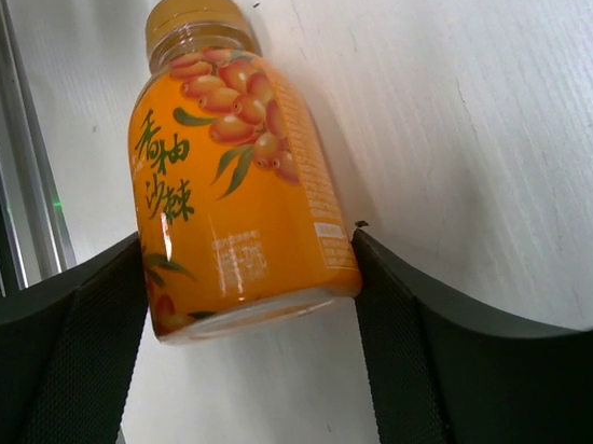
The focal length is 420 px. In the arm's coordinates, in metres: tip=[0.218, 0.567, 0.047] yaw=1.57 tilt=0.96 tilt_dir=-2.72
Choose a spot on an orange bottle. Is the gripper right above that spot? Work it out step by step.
Orange bottle: pixel (244, 238)
Where the gripper would land: (254, 238)
Error right in the image ≈ 0.022 m, after correcting for the viewing angle (in raw pixels, the point is left of the landing spot)
Error up in the image ≈ 0.007 m
Image right, in the arm's axes = (cos(yaw), sin(yaw)) = (cos(1.57), sin(1.57)) = (0.001, 1.000)
Image up, in the arm's axes = (-sin(yaw), cos(yaw)) = (-1.000, 0.001)
Move = error right × image right + error up × image up = 0.022 × (0.001, 1.000) + 0.007 × (-1.000, 0.001) = (-0.007, 0.022) m
Target = tip + move = (0.218, 0.567) + (-0.007, 0.022) = (0.211, 0.589) m
Length of the move = √((-0.007)² + 0.022²) = 0.023 m
Lined up (within 0.02 m)? 0.023 ≥ 0.02, so no
